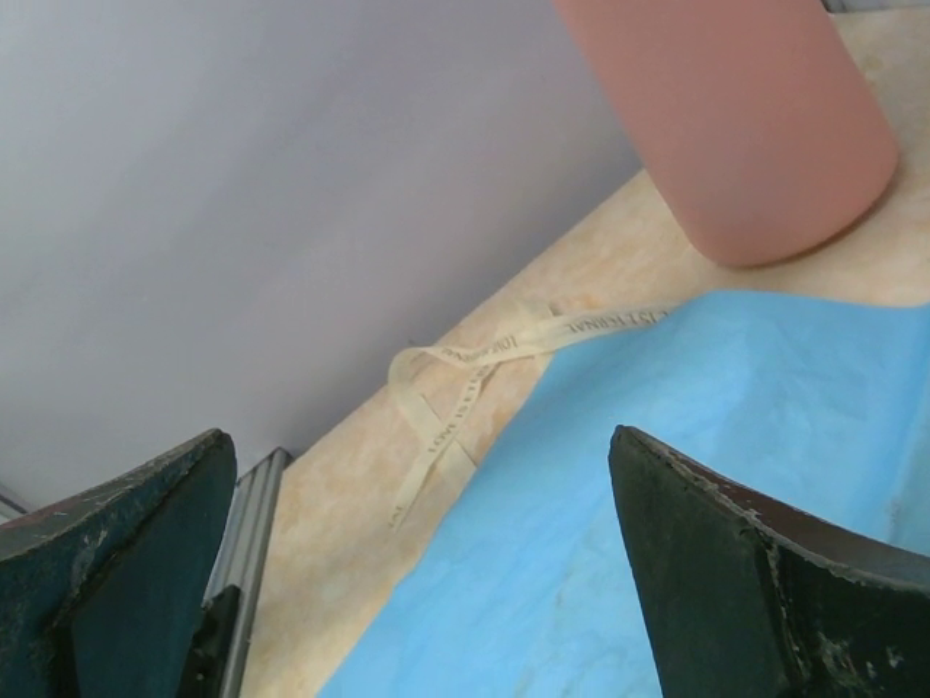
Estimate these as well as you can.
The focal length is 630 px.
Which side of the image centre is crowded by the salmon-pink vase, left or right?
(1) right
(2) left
1
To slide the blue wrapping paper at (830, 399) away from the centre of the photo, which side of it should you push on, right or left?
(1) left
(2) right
1
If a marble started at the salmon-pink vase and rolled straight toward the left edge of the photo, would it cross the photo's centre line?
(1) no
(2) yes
2
